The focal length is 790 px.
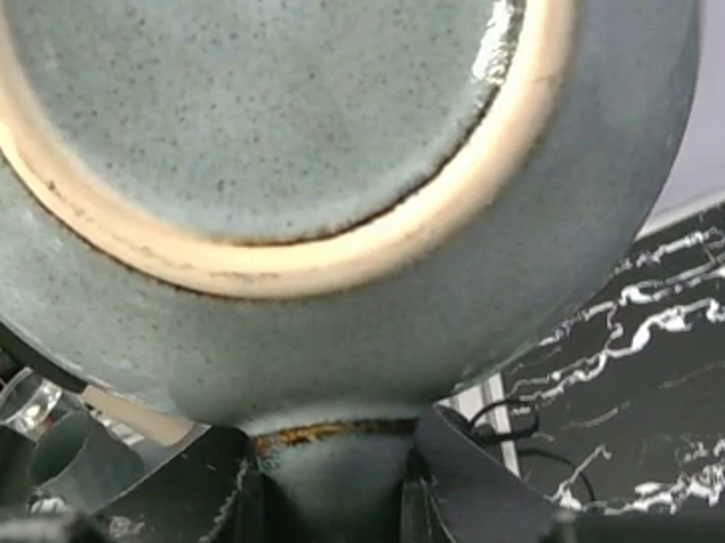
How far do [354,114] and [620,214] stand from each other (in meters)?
0.031

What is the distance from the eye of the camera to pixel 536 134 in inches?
2.95

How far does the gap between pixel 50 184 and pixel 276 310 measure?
2.5 cm

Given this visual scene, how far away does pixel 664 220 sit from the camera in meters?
0.680

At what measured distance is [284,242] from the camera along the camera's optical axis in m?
0.076

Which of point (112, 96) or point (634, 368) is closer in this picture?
point (112, 96)

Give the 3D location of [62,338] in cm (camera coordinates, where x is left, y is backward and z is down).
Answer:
(3.2, -8.3, 0.7)

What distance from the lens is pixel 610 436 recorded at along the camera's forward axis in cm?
56.6

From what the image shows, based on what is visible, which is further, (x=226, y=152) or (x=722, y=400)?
(x=722, y=400)

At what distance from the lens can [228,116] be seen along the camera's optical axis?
75mm

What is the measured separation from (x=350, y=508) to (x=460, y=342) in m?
0.026

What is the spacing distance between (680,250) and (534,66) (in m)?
0.625

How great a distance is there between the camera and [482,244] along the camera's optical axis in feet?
0.257

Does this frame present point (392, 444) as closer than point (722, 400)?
Yes

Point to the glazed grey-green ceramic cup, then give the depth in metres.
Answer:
[276, 48], 0.074 metres

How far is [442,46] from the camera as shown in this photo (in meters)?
0.074

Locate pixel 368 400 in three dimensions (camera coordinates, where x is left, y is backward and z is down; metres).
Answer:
(-0.001, -0.088, 0.015)

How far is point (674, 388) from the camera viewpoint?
564mm
